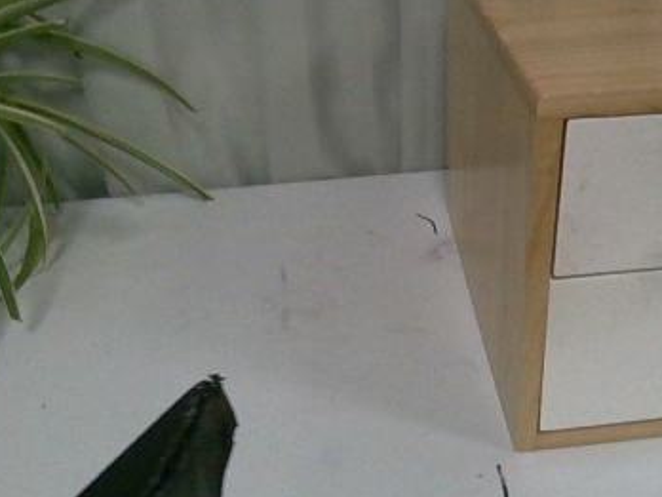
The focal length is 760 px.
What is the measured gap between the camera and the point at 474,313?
51.8 centimetres

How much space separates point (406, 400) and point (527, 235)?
0.162 m

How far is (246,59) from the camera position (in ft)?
1.993

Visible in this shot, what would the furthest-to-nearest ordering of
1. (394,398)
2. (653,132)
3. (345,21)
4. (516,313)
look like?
(345,21) → (394,398) → (516,313) → (653,132)

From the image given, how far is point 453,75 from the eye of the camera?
52.3 centimetres

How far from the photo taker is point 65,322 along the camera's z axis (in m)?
0.546

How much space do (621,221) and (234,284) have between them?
31.5cm

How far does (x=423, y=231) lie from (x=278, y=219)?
122 millimetres

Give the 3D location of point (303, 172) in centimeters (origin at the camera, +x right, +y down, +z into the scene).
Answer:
(-2.3, -6.8, 67.5)

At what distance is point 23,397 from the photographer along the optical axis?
0.487 meters

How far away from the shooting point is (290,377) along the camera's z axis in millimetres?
483

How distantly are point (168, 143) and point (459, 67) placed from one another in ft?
0.882

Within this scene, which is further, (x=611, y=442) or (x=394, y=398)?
(x=394, y=398)

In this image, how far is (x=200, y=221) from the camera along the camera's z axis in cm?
64.5

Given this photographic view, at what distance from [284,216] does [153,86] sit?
14.7cm

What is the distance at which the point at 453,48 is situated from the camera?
51.3 cm

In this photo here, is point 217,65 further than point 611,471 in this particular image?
Yes

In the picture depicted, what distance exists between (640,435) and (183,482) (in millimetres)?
379

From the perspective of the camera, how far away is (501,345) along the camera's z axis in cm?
42.6

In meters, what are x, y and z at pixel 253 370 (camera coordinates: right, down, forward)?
(-0.048, 0.076, 0.491)

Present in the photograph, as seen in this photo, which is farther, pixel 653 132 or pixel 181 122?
pixel 181 122

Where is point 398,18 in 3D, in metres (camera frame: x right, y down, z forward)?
(0.054, -0.182, 0.589)

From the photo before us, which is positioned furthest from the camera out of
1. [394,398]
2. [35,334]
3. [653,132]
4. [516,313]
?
[35,334]
